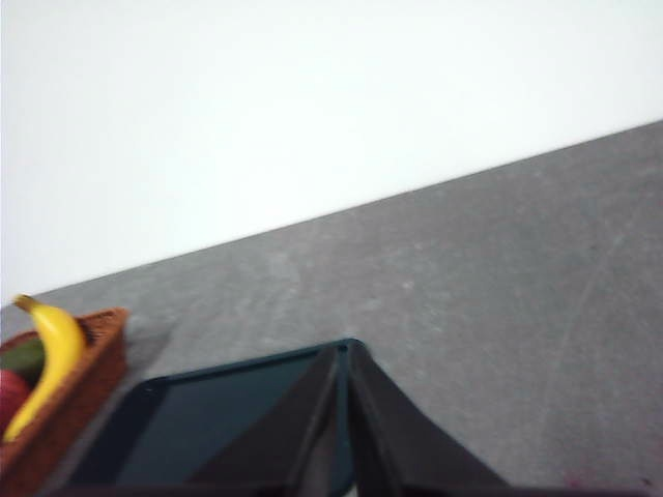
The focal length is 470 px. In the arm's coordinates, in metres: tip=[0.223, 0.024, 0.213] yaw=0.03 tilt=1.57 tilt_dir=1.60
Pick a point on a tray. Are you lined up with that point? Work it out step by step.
Tray: pixel (197, 425)
Going straight down, the gripper lands: below the picture
Gap right in the picture ≈ -0.203 m
Gap up in the picture ≈ 0.229 m
Picture right, in the arm's axes = (cos(yaw), sin(yaw)) = (cos(0.03), sin(0.03)) = (1.000, 0.030)
Picture up, in the arm's axes = (-sin(yaw), cos(yaw)) = (-0.030, 1.000)
Move = gap right · picture right + gap up · picture up = -0.203 · (1.000, 0.030) + 0.229 · (-0.030, 1.000) = (-0.210, 0.223) m
New position = tip + move = (0.223, 0.024) + (-0.210, 0.223) = (0.013, 0.247) m
Length of the move = √((-0.210)² + 0.223²) = 0.306 m
Lined up (within 0.02 m)? 0.306 ≥ 0.02, so no
